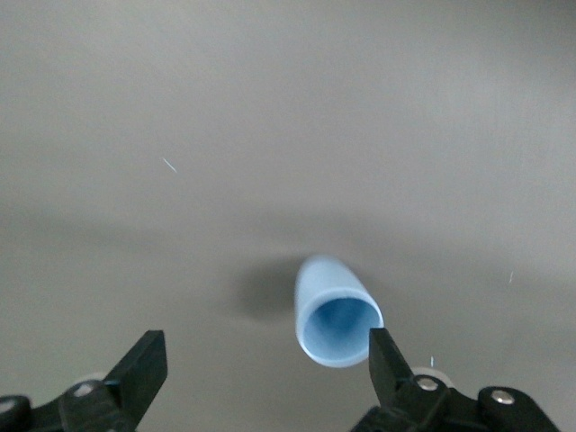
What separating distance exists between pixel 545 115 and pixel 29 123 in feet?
1.791

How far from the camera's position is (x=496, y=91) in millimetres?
373

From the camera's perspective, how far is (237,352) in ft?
1.442

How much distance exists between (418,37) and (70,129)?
1.194 ft

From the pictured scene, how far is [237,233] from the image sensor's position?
1.296 ft

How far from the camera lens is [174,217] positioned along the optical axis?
0.383 meters

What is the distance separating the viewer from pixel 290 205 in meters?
0.391

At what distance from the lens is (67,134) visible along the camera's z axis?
34.9 centimetres

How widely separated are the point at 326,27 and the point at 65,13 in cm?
24.4

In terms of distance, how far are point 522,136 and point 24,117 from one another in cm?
52.6

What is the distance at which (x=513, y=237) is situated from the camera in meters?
0.425

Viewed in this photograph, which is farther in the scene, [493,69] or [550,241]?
[550,241]

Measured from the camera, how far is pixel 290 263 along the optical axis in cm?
41.1

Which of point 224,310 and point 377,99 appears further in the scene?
point 224,310

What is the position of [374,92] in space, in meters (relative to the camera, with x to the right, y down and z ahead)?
(0.088, -0.133, 0.363)

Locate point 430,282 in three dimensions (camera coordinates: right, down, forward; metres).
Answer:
(0.174, 0.078, 0.434)

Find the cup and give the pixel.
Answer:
(335, 315)

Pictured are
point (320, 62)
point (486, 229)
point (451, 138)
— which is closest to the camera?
point (320, 62)
